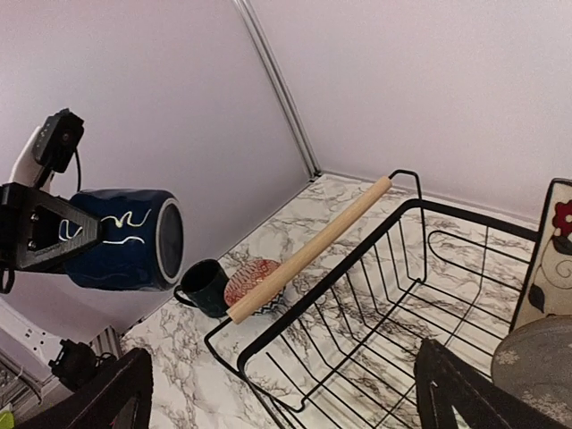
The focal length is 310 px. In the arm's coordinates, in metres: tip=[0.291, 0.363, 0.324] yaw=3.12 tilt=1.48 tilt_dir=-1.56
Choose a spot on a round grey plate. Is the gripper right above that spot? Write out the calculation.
Round grey plate: at (519, 362)
Going straight down, the gripper lands: below the picture
Error right in the picture ≈ 0.160 m
Error up in the picture ≈ 0.045 m
Picture right, in the arm's axes = (cos(yaw), sin(yaw)) = (cos(3.12), sin(3.12)) = (-1.000, 0.022)
Picture up, in the arm's axes = (-sin(yaw), cos(yaw)) = (-0.022, -1.000)
Move = error right × picture right + error up × picture up = 0.160 × (-1.000, 0.022) + 0.045 × (-0.022, -1.000) = (-0.161, -0.041) m
New position = tip + move = (0.291, 0.363) + (-0.161, -0.041) = (0.130, 0.322) m
Distance to move = √((-0.161)² + (-0.041)²) = 0.166 m
Lined up (within 0.02 m)? 0.166 ≥ 0.02, so no
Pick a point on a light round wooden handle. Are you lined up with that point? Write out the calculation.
Light round wooden handle: at (261, 295)
Going straight down, the gripper lands: below the picture
Error right in the picture ≈ -0.064 m
Error up in the picture ≈ 0.156 m
Picture right, in the arm's axes = (cos(yaw), sin(yaw)) = (cos(3.12), sin(3.12)) = (-1.000, 0.022)
Picture up, in the arm's axes = (-sin(yaw), cos(yaw)) = (-0.022, -1.000)
Move = error right × picture right + error up × picture up = -0.064 × (-1.000, 0.022) + 0.156 × (-0.022, -1.000) = (0.061, -0.157) m
New position = tip + move = (0.291, 0.363) + (0.061, -0.157) = (0.352, 0.206) m
Distance to move = √(0.061² + (-0.157)²) = 0.168 m
Lined up (within 0.02 m)? 0.168 ≥ 0.02, so no
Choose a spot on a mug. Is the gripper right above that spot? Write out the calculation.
Mug: at (138, 256)
Going straight down, the gripper lands: below the picture
Error right in the picture ≈ -0.108 m
Error up in the picture ≈ 0.105 m
Picture right, in the arm's axes = (cos(yaw), sin(yaw)) = (cos(3.12), sin(3.12)) = (-1.000, 0.022)
Picture up, in the arm's axes = (-sin(yaw), cos(yaw)) = (-0.022, -1.000)
Move = error right × picture right + error up × picture up = -0.108 × (-1.000, 0.022) + 0.105 × (-0.022, -1.000) = (0.106, -0.107) m
New position = tip + move = (0.291, 0.363) + (0.106, -0.107) = (0.397, 0.256) m
Distance to move = √(0.106² + (-0.107)²) = 0.151 m
Lined up (within 0.02 m)? 0.151 ≥ 0.02, so no
